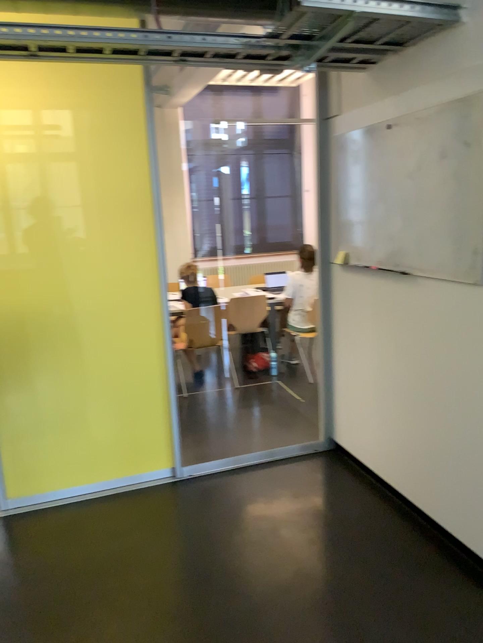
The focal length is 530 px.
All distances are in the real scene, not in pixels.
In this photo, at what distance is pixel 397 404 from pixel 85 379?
177 centimetres

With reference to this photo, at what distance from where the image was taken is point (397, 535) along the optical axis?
2.67m

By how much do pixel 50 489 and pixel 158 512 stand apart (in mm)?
712

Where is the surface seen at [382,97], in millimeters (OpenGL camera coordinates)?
(709, 1083, -2668)

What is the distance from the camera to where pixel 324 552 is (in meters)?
2.55

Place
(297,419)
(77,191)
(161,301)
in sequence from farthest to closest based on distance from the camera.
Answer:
(297,419), (161,301), (77,191)

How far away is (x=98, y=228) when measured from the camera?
301 cm

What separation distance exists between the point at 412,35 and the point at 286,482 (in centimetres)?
245

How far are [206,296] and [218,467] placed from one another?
181cm

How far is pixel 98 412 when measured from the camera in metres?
3.20

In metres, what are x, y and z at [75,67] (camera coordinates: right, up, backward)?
(-0.86, 1.29, -2.79)

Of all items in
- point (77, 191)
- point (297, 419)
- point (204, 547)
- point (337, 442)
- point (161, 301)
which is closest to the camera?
point (204, 547)

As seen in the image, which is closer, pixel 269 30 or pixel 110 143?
pixel 269 30

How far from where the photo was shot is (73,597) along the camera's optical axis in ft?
7.66

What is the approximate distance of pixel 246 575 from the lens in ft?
7.97

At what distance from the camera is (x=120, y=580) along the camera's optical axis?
2439 millimetres

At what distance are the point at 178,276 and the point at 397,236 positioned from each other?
247 cm

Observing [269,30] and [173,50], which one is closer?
[269,30]

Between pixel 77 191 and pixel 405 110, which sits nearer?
pixel 405 110

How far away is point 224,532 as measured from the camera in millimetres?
2756

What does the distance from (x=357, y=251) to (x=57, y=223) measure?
5.49 ft

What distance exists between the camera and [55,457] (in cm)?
317

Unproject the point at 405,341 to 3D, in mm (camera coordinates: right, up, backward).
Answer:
(832, -138, -2701)
